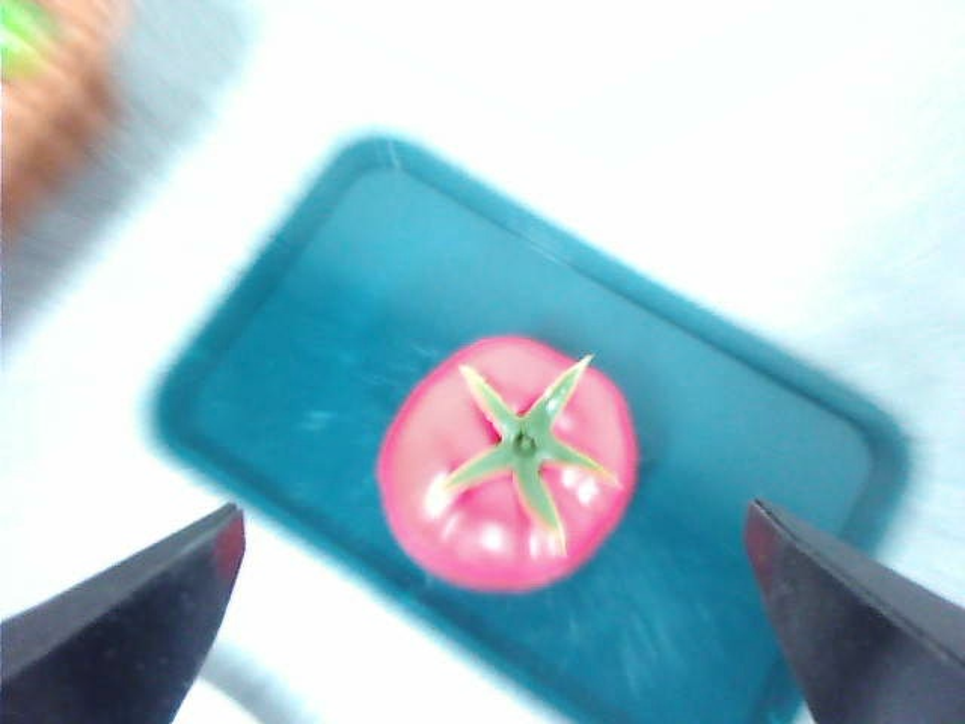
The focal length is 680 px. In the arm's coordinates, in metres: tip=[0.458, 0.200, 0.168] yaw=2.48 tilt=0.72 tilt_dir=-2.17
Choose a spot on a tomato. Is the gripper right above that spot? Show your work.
Tomato: at (508, 463)
Going straight down, the gripper lands at: (509, 554)
Offset right in the image ~ -0.001 m
Offset up in the image ~ 0.024 m
Image right, in the arm's axes = (cos(yaw), sin(yaw)) = (cos(2.48), sin(2.48)) = (-0.789, 0.614)
Image up, in the arm's axes = (-sin(yaw), cos(yaw)) = (-0.614, -0.789)
Move = offset right * image right + offset up * image up = -0.001 * (-0.789, 0.614) + 0.024 * (-0.614, -0.789) = (-0.014, -0.020) m
New position = tip + move = (0.458, 0.200) + (-0.014, -0.020) = (0.444, 0.180) m
Distance to move = sqrt((-0.014)**2 + (-0.020)**2) = 0.024 m
Lined up (within 0.02 m)? 0.024 >= 0.02, so no
